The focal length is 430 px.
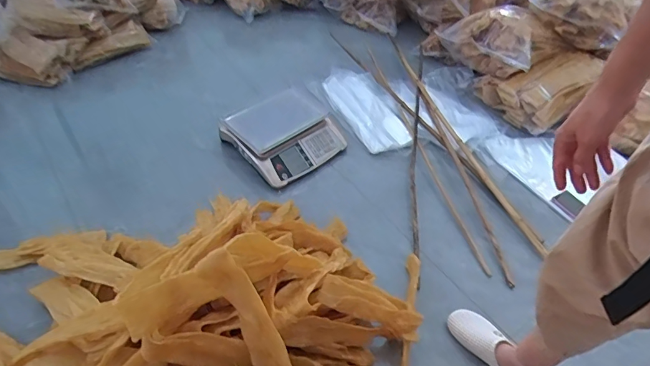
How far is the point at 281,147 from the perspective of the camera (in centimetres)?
135.5

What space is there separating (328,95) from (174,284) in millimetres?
970

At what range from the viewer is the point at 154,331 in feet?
2.431

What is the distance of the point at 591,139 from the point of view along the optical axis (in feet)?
1.688

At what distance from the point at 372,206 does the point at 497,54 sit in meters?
0.713

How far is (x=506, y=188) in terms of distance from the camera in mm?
1371

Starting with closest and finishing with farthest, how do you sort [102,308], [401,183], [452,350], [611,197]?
[611,197]
[102,308]
[452,350]
[401,183]

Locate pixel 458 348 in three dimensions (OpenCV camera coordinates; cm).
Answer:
(32.1, 39.9, 104.5)

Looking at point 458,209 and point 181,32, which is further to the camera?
point 181,32

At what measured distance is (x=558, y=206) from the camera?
1.316m

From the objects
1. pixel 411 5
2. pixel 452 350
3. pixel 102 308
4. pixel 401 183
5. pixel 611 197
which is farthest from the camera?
pixel 411 5

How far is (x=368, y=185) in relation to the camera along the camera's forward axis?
1.393 metres

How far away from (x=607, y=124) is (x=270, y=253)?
23.22 inches

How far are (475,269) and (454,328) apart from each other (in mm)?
218

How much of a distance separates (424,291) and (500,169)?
54.7 cm

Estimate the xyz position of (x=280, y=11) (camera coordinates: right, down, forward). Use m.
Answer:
(-0.207, -0.802, 1.988)

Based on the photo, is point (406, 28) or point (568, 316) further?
point (406, 28)

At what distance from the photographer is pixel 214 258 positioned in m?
0.742

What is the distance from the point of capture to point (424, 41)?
184.1 centimetres

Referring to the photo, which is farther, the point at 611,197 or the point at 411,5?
the point at 411,5

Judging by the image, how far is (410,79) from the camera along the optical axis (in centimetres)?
164.5

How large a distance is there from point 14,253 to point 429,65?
1549 mm

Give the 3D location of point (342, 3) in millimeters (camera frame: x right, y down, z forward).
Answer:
(79, -820, 1949)
